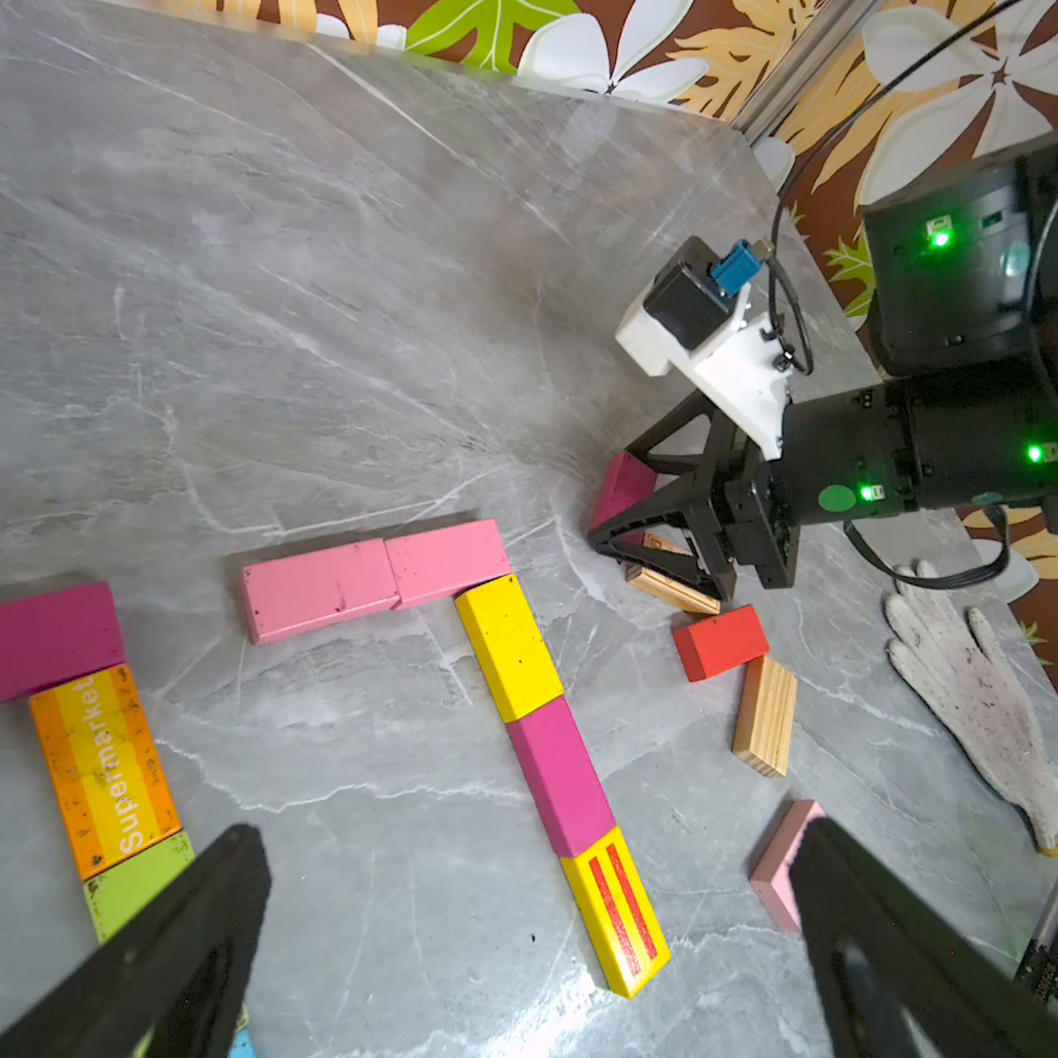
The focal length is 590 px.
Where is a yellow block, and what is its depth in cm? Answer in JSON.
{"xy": [511, 651], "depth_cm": 28.3}
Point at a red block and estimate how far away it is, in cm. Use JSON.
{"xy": [718, 644], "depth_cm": 35.1}
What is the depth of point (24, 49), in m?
0.29
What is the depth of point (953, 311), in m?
0.21
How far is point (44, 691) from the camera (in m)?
0.20
